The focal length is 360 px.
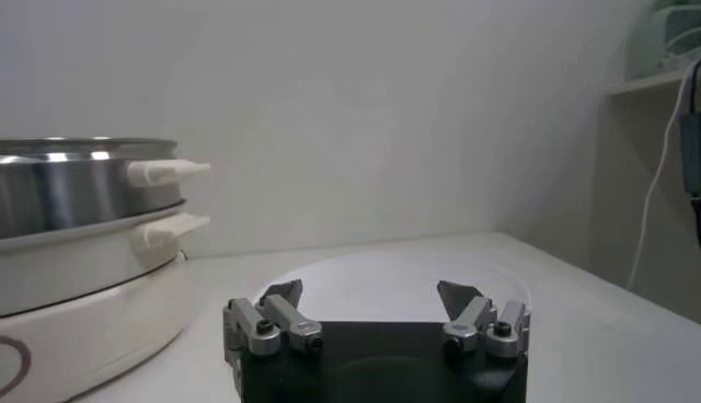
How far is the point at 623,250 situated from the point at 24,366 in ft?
3.348

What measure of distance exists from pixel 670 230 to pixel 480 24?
0.601 meters

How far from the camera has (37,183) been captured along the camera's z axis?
0.899 ft

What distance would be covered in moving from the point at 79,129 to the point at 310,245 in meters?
0.508

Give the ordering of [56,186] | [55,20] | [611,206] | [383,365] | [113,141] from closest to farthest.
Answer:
1. [383,365]
2. [56,186]
3. [113,141]
4. [55,20]
5. [611,206]

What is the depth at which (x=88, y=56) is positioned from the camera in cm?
67.7

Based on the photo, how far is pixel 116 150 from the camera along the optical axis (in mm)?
319

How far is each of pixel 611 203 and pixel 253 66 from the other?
82.0 cm

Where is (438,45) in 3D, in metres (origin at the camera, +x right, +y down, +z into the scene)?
(0.168, -0.315, 0.714)

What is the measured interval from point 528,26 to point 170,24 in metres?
0.704

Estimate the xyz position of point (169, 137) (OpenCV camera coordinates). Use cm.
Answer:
(-36.9, -13.1, 71.0)

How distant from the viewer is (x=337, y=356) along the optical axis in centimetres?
13.8

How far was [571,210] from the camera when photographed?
790 millimetres

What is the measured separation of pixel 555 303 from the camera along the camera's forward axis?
1.379ft

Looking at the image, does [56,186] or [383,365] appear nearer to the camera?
[383,365]

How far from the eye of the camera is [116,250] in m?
0.323

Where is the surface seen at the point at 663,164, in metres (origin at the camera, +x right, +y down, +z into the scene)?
(0.646, -0.080, 0.744)

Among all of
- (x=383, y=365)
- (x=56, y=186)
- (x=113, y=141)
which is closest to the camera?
(x=383, y=365)

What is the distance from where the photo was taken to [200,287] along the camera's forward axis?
0.572 meters

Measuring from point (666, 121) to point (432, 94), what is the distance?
51.6 cm

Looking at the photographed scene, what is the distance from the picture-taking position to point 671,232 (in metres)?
0.767

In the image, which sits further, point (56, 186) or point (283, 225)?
point (283, 225)
